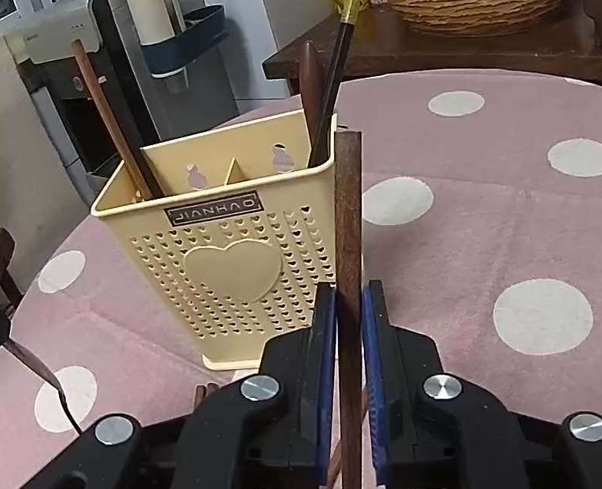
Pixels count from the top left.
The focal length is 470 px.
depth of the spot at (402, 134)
20.4 in.
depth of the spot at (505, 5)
24.1 in.
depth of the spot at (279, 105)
26.7 in.
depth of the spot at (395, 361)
3.7 in.
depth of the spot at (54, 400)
14.0 in.
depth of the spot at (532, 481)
2.7 in.
